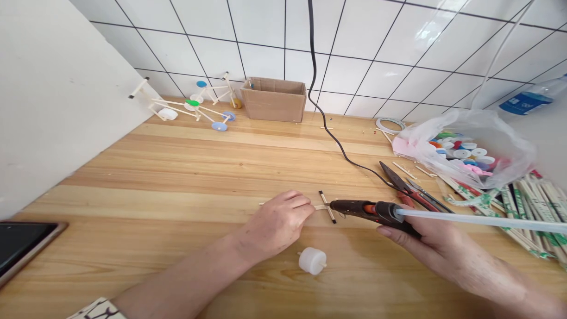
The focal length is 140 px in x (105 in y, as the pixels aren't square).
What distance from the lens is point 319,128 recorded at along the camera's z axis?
1.301 ft

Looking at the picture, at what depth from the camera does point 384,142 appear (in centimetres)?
36.7

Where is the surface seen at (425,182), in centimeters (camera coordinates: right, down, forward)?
(31.6, 6.8, 28.1)

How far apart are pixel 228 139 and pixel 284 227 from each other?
28.9cm

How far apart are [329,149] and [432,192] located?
0.250 metres

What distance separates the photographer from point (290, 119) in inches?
15.86

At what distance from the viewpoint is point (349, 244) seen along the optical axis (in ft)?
0.681

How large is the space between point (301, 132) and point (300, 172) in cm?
15.6

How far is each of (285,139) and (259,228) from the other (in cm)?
25.9

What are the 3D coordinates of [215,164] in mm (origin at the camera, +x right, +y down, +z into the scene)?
(-133, 14, 317)

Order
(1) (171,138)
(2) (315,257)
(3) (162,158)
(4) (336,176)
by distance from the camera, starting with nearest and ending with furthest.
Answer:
(2) (315,257), (4) (336,176), (3) (162,158), (1) (171,138)

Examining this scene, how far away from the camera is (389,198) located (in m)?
0.260

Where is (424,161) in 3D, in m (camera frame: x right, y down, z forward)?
(0.323, 0.005, 0.288)

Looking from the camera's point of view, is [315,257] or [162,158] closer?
[315,257]

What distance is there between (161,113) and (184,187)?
0.831 feet

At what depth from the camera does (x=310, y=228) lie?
0.230 metres

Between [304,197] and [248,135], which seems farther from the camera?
[248,135]

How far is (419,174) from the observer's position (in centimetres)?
29.4

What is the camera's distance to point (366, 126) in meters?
0.412

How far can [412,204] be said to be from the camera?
23.7 centimetres

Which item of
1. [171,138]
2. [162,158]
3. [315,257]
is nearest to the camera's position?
[315,257]

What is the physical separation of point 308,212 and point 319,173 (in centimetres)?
12.5
